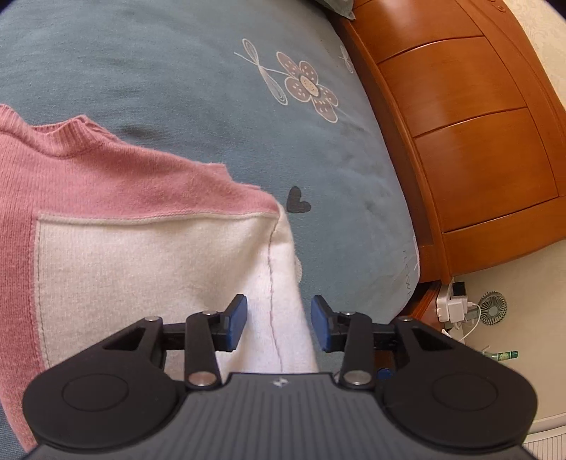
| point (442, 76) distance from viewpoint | 0.52 m |
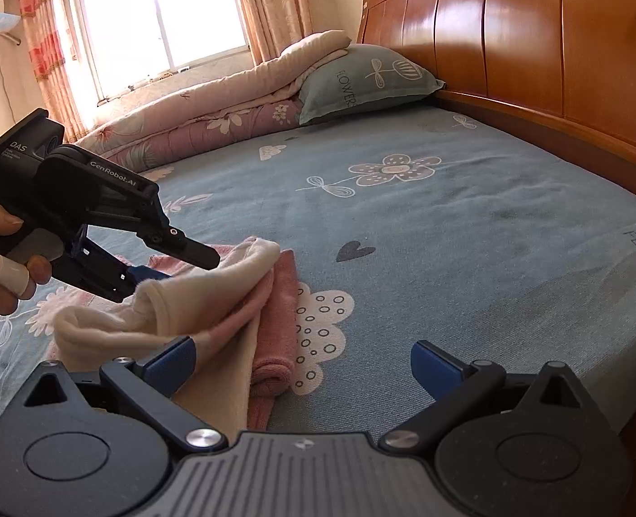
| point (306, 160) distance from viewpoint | 0.68 m |
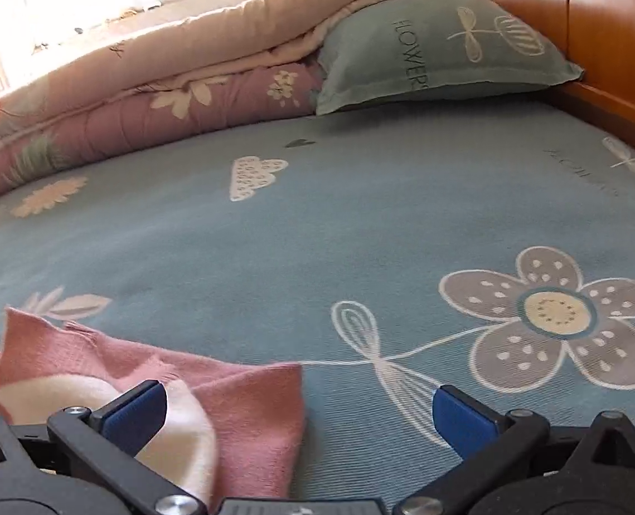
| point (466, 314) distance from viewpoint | 0.26 m |
